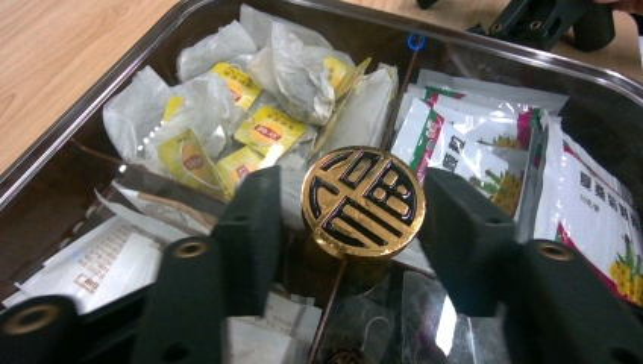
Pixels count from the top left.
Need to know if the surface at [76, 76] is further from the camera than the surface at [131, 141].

yes

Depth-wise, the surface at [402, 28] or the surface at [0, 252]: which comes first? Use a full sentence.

Out of the surface at [402, 28] and the surface at [0, 252], closest to the camera is the surface at [0, 252].

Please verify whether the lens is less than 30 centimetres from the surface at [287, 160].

yes

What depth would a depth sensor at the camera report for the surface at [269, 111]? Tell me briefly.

The surface at [269, 111] is at a depth of 17.8 centimetres.

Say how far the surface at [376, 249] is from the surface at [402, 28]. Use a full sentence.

Measured in 3D, the distance from the surface at [376, 249] to the surface at [402, 28] is 14.0 centimetres.

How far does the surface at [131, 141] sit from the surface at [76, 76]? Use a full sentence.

The direct distance between the surface at [76, 76] and the surface at [131, 141] works out to 14.6 centimetres.

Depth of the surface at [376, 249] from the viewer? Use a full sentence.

The surface at [376, 249] lies at roughly 7.8 centimetres from the camera.

